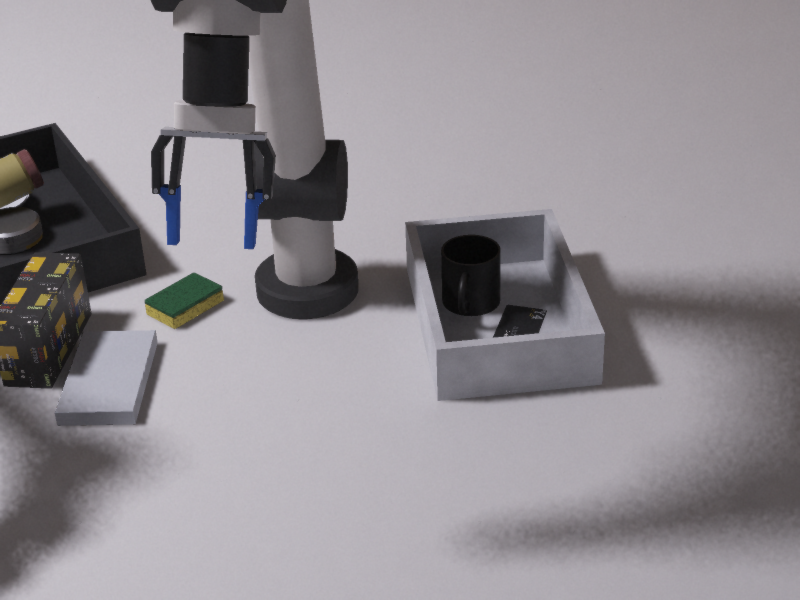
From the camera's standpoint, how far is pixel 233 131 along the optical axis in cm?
130.7

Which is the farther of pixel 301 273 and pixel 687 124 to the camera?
pixel 687 124

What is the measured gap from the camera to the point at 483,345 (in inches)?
64.86

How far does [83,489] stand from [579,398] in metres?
0.58

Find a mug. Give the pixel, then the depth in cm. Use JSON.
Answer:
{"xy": [471, 275], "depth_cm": 179.3}

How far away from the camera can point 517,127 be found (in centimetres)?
228.4

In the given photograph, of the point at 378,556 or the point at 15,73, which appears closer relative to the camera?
the point at 378,556

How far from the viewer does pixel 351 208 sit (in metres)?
2.08

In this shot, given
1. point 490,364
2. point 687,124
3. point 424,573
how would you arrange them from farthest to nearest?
point 687,124 → point 490,364 → point 424,573

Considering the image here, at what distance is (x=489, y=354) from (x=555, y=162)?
0.61 metres

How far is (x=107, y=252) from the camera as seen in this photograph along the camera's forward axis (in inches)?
74.68

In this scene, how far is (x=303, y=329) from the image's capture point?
71.66 inches

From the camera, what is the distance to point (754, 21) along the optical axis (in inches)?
102.97

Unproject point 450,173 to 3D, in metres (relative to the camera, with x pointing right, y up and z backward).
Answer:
(0.077, 0.194, -2.160)

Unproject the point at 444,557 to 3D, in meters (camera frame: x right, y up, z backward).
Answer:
(0.046, -0.267, -1.461)

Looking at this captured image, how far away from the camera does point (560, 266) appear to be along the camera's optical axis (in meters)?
1.82

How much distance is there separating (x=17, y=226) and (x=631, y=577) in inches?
40.65

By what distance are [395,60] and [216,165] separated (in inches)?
18.63
